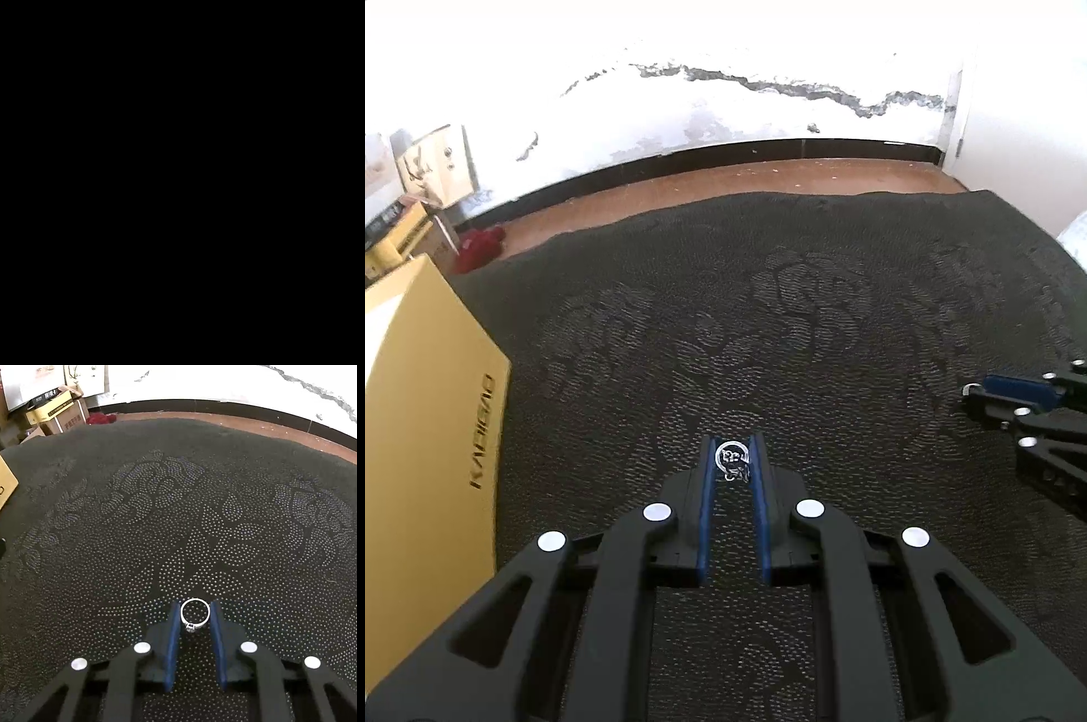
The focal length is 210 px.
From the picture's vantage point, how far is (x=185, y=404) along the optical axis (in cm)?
121.0

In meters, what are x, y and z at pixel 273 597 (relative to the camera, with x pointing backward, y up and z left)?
(-0.125, -0.036, -0.064)

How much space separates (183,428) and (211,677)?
0.934 ft

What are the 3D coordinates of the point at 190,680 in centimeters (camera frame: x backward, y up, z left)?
(-10.4, -8.2, -0.5)

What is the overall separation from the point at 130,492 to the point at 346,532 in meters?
0.21

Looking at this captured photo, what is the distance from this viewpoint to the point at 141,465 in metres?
0.21

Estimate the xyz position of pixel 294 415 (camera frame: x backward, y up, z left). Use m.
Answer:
(-1.002, 0.864, -0.729)

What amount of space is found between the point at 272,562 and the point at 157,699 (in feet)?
0.40

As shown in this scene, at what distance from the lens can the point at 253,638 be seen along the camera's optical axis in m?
0.11

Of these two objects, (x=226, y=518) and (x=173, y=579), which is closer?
(x=173, y=579)

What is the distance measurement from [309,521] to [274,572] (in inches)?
2.56

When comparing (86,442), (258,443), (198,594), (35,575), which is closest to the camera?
(198,594)

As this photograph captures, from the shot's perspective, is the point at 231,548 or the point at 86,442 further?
the point at 86,442

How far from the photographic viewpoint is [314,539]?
146 millimetres

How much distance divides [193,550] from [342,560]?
127mm

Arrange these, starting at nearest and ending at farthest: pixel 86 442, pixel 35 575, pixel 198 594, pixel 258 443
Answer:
pixel 198 594 → pixel 35 575 → pixel 258 443 → pixel 86 442

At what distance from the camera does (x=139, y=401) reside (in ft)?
4.14

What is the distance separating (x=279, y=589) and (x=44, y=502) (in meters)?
0.26

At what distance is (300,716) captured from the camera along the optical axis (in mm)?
42

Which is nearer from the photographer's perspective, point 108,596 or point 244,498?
point 108,596

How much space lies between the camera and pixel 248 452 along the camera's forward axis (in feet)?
0.70

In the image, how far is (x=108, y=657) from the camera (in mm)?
115

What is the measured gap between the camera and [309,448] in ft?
0.72
